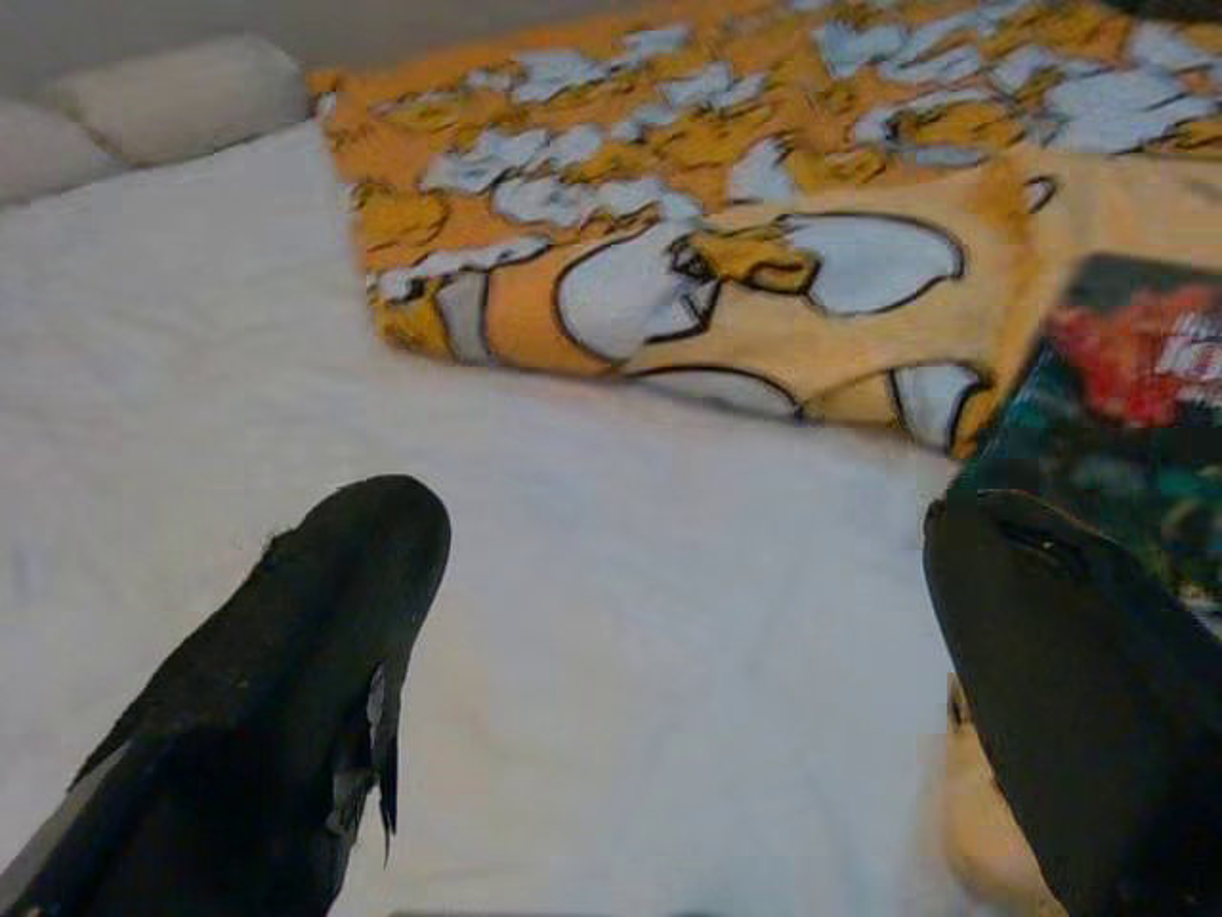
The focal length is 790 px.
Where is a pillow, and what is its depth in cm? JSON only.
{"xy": [172, 106], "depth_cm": 94.3}
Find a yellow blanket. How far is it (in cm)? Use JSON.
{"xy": [799, 209], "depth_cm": 50.6}
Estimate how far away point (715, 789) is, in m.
0.285
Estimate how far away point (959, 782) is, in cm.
26.1
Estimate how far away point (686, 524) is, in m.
0.383
